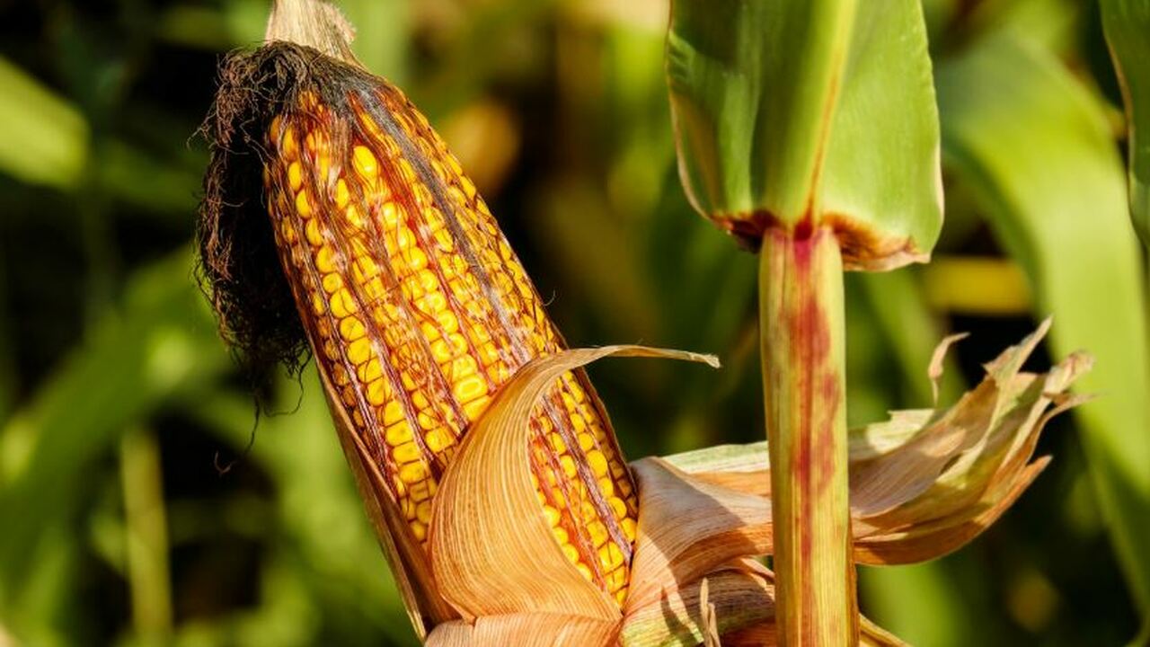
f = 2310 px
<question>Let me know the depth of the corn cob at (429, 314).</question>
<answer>About 62.4 cm</answer>
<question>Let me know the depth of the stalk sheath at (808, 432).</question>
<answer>About 57.5 cm</answer>
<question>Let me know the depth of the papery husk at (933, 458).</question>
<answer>About 66.0 cm</answer>
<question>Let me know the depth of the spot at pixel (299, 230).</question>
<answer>About 62.1 cm</answer>
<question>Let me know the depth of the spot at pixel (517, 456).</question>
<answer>About 60.9 cm</answer>
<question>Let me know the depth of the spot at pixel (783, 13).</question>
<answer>About 56.2 cm</answer>
